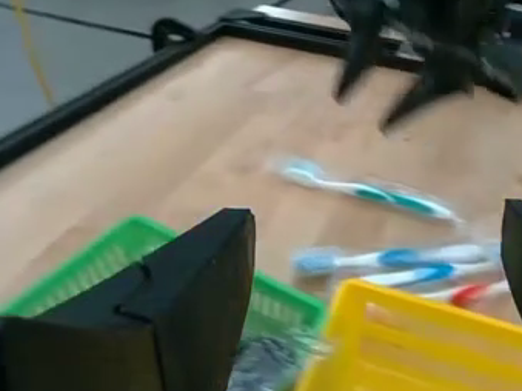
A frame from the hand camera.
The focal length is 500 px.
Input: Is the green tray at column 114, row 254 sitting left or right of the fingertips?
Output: left
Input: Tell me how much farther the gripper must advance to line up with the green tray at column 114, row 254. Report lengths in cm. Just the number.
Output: 17.2
